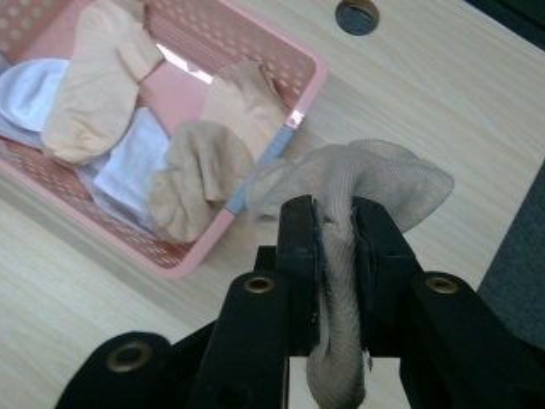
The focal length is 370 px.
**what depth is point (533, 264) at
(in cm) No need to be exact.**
100 cm

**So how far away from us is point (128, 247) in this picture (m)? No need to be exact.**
0.27 m

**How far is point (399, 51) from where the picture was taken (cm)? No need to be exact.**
39 cm

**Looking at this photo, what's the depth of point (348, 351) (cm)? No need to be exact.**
8 cm

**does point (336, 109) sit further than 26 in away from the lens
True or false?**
False

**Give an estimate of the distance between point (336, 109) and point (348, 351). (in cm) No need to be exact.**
33 cm

